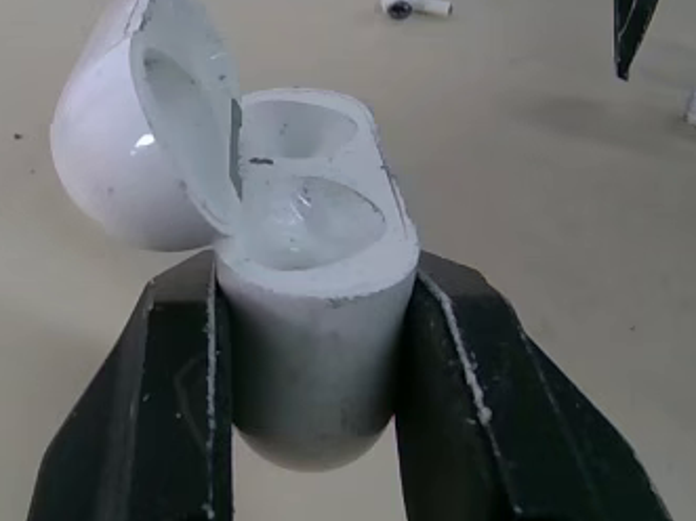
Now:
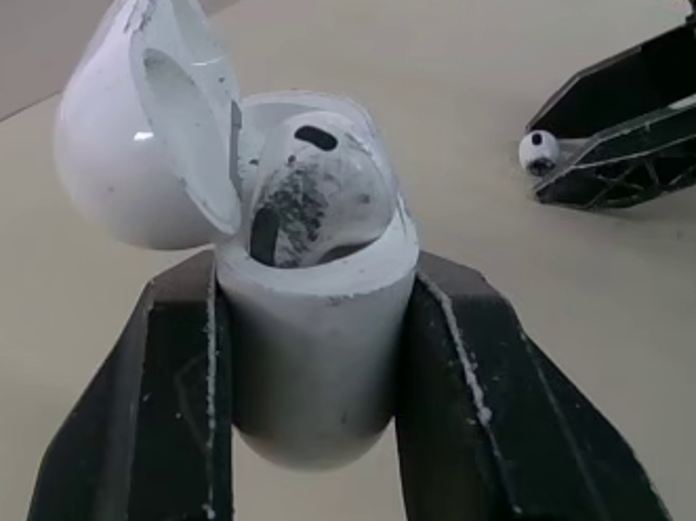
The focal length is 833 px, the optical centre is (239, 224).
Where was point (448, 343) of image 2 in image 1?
on the gripper
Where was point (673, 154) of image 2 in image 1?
moved
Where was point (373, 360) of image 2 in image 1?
on the gripper
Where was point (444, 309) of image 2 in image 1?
on the gripper
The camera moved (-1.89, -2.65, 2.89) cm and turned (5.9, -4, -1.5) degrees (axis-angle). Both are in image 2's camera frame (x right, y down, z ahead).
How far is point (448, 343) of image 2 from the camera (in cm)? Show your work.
Same point in image 1: it moves with the camera, so can't triangulate
Depth ≈ 7.3 cm
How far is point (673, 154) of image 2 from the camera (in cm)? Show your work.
Same point in image 1: it moved, so can't triangulate
Depth ≈ 25.5 cm
